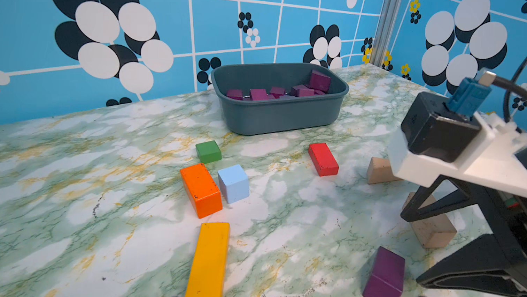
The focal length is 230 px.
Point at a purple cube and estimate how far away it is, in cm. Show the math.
Location: (382, 291)
Edges: (370, 275), (403, 285)
Span in pixels = sqrt((403 - 370)^2 + (285 - 275)^2) = 34 px
Actual span ≈ 3.1 cm
Depth = focal length * actual span / span in pixels = 230 * 3.1 / 34 = 21.0 cm
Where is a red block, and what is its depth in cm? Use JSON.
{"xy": [322, 157], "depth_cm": 36.3}
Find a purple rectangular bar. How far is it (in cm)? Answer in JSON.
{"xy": [262, 92], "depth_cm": 42.9}
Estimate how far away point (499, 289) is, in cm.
16.9
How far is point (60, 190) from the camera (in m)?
0.287
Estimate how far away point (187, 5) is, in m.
0.446
